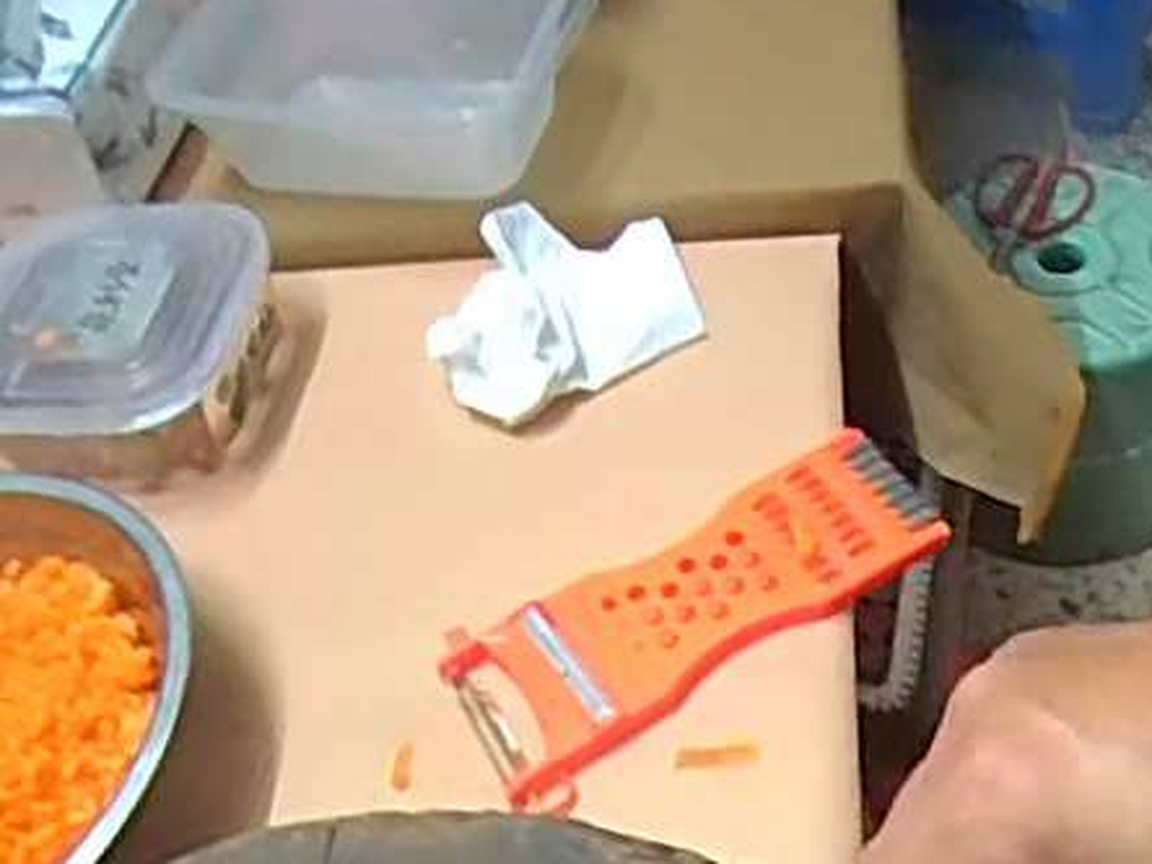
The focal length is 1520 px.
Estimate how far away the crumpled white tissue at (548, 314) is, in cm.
59.7
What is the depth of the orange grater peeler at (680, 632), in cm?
50.6
